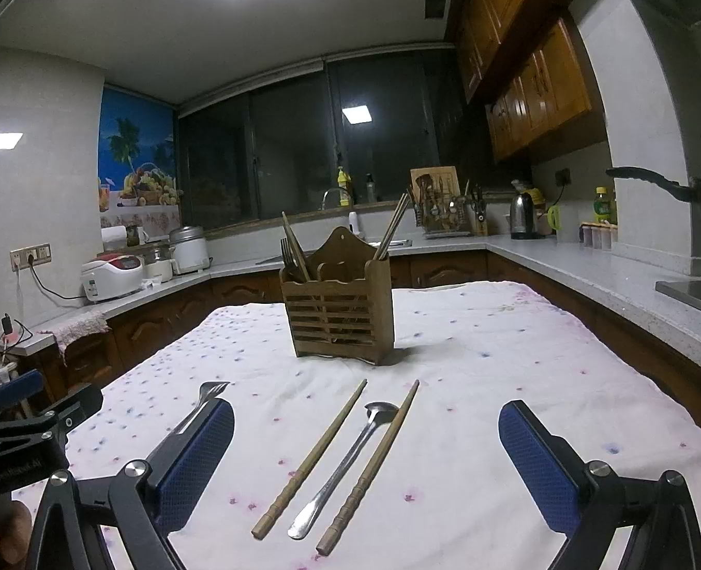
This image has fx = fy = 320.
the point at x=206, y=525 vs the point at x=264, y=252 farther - The point at x=264, y=252
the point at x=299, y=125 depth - 1956 mm
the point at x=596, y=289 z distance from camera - 416 mm
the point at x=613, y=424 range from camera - 182 mm
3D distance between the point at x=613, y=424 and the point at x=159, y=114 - 2806 mm
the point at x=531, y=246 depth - 1034 mm
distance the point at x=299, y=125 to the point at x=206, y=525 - 2209 mm
